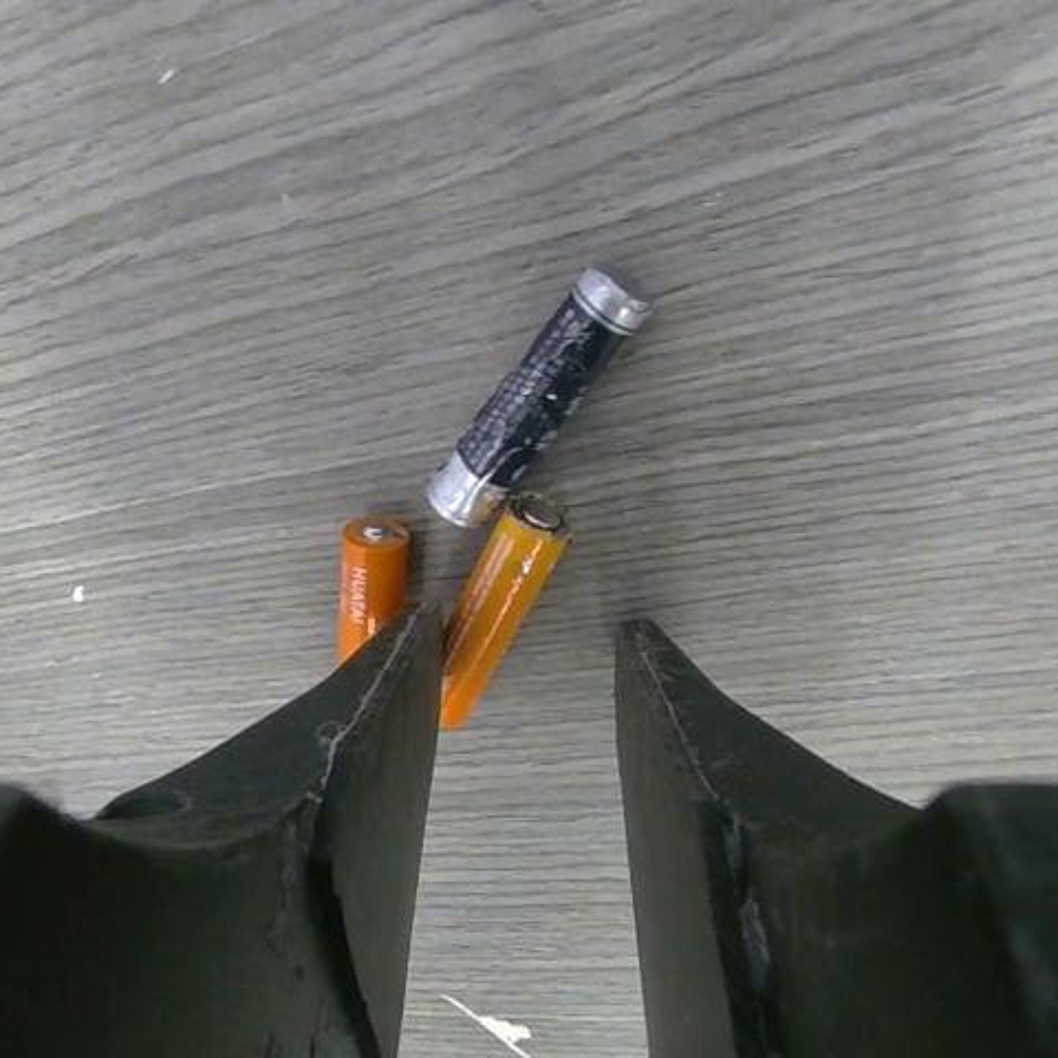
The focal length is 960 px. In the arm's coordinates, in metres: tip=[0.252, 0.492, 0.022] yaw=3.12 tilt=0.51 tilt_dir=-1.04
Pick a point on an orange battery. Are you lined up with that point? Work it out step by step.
Orange battery: at (530, 534)
Going straight down, the gripper lands at: (528, 635)
Offset right in the picture ≈ 0.002 m
Offset up in the picture ≈ 0.020 m
Picture right, in the arm's axes = (cos(yaw), sin(yaw)) = (cos(3.12), sin(3.12)) = (-1.000, 0.022)
Picture up, in the arm's axes = (-sin(yaw), cos(yaw)) = (-0.022, -1.000)
Move = offset right × picture right + offset up × picture up = 0.002 × (-1.000, 0.022) + 0.020 × (-0.022, -1.000) = (-0.002, -0.020) m
New position = tip + move = (0.252, 0.492) + (-0.002, -0.020) = (0.250, 0.472) m
Distance to move = √((-0.002)² + (-0.020)²) = 0.02010 m
Lined up (within 0.02 m)? 0.02010 ≥ 0.02, so no
